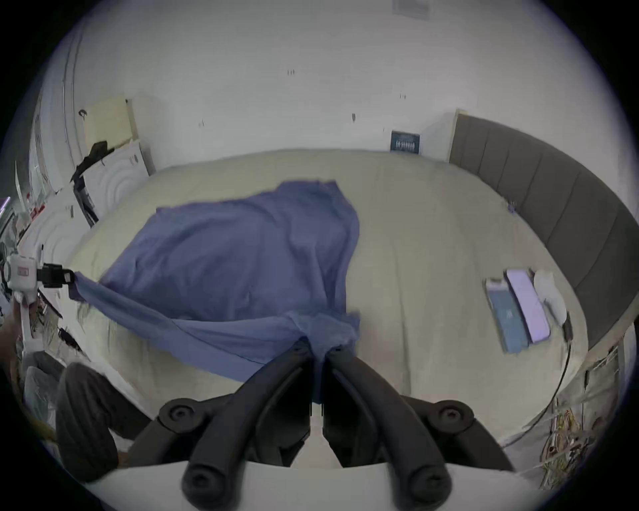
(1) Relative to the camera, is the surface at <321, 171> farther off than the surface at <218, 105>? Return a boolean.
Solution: False
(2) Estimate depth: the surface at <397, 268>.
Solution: 29.9 centimetres.
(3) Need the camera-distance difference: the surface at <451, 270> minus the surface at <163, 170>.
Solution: -76.2 centimetres.
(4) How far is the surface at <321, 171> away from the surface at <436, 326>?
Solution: 59.7 centimetres.
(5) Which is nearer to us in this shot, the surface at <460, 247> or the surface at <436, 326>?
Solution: The surface at <436, 326>.
